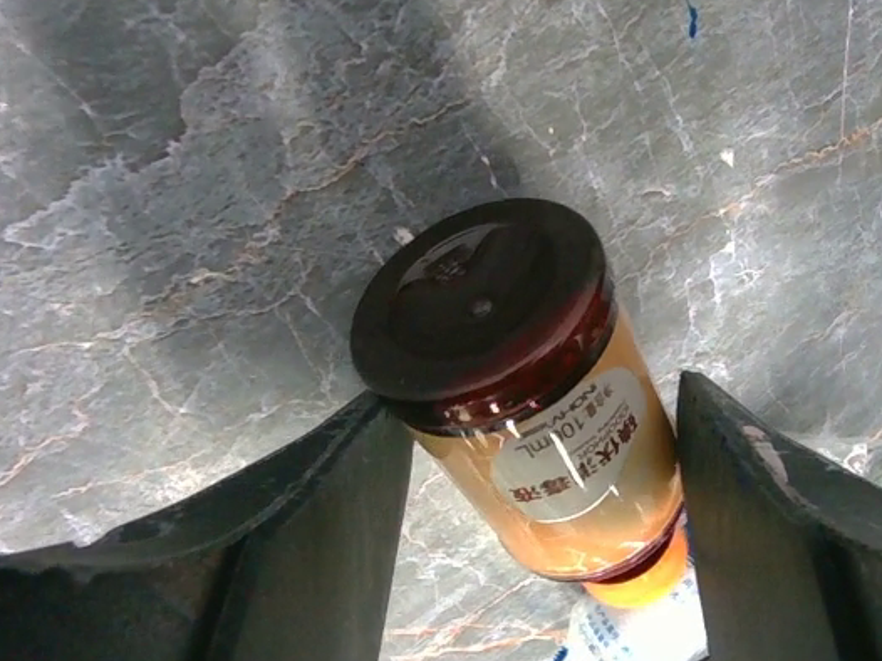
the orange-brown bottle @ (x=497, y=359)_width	3.8cm
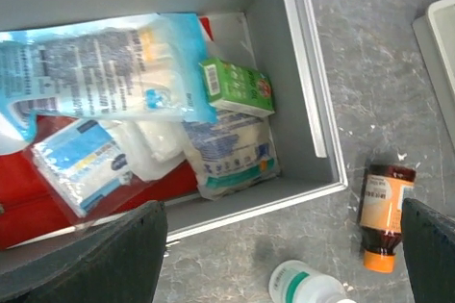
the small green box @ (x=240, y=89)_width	3.5cm
